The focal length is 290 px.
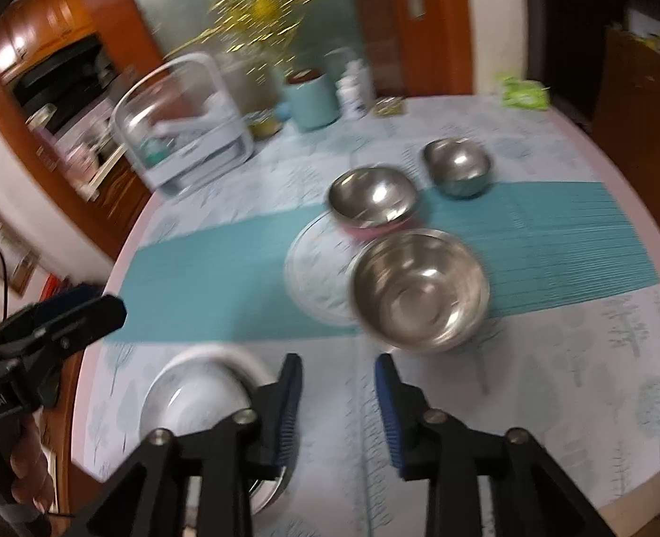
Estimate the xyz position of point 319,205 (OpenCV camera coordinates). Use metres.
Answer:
(-0.017, -0.101, 0.454)

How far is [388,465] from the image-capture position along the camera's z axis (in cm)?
22.4

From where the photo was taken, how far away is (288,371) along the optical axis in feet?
0.329

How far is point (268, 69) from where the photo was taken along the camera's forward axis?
62.2 cm

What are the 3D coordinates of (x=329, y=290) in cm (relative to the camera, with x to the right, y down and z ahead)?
(-0.1, 2.7, 35.7)

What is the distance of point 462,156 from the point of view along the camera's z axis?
0.387 meters

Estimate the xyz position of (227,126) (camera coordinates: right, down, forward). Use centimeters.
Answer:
(-21.4, -29.7, 52.1)

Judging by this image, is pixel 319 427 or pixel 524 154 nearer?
pixel 319 427

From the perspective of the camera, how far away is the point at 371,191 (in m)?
0.378

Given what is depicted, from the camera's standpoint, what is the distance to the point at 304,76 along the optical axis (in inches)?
21.08

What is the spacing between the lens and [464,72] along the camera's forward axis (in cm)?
55.6

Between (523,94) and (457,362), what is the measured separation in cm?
68.3

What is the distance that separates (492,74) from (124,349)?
1024mm

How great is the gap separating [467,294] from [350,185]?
0.206m

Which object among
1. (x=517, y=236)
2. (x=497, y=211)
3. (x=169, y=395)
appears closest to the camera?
(x=169, y=395)

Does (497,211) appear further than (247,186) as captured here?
No

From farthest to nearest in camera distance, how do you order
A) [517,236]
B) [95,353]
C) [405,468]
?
1. [95,353]
2. [517,236]
3. [405,468]

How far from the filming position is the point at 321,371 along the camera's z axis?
299mm

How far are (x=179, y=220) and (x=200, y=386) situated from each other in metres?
0.388

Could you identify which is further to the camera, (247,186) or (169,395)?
(247,186)

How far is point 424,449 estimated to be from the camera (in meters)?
0.065

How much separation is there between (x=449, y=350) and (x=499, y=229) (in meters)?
0.190
